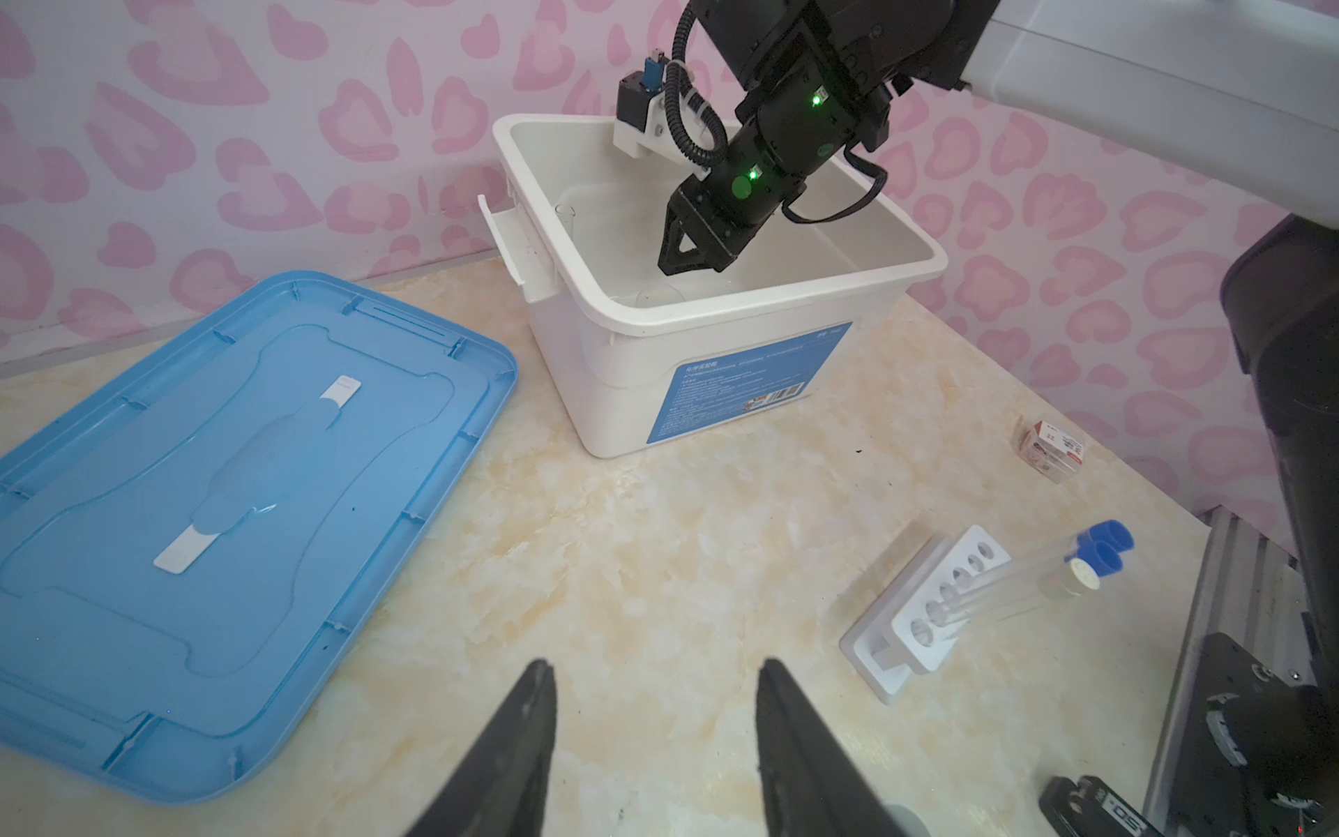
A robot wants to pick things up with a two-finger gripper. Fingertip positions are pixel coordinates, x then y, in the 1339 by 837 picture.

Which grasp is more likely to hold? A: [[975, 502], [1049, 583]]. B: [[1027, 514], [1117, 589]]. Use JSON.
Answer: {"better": "B", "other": "finger_hits_object"}

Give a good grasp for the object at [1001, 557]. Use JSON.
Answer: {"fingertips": [[1027, 518], [1105, 602]]}

